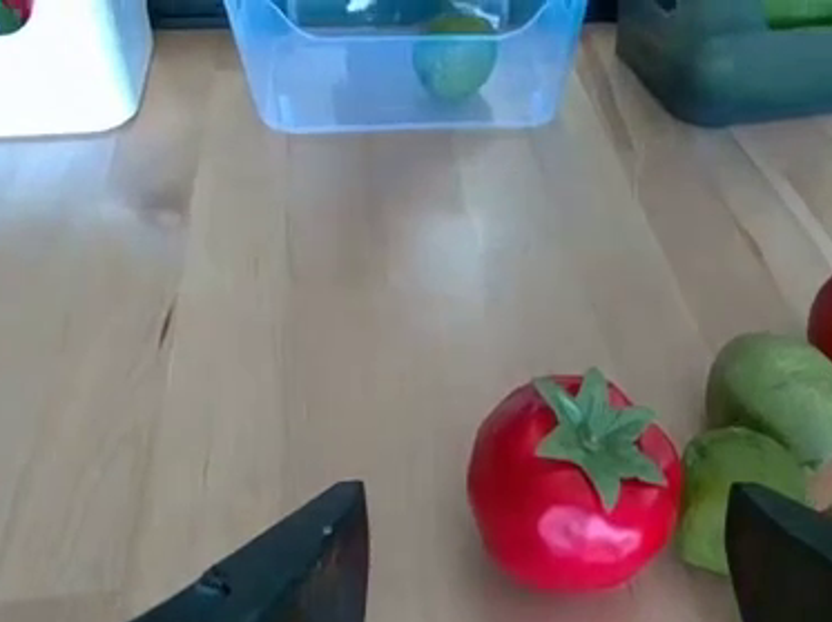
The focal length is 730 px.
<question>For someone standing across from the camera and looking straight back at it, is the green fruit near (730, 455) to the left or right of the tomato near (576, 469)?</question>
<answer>left</answer>
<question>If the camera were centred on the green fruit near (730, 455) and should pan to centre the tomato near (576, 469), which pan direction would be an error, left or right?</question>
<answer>right</answer>
